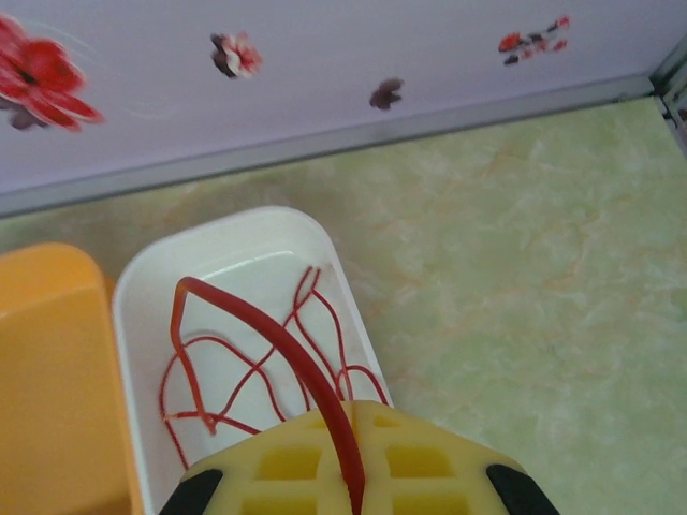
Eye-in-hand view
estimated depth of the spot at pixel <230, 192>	0.398 m
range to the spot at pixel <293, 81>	0.365 m
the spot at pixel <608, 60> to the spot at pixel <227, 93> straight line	0.376 m
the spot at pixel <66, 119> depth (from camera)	0.355 m
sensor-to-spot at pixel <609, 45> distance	0.398 m
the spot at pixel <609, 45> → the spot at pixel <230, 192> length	0.390 m
